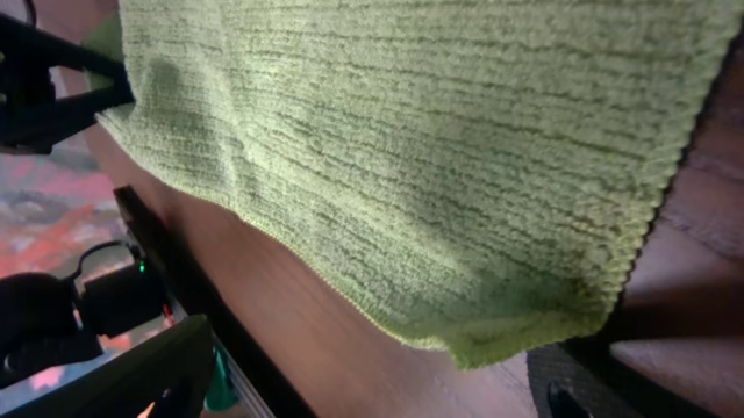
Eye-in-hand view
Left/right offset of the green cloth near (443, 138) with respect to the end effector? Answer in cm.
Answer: 1.8cm right.
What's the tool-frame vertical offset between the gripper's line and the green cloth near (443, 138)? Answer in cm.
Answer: 4.8cm up.
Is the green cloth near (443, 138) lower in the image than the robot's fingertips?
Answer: No.
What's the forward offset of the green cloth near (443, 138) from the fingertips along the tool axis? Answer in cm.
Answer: 1.9cm.
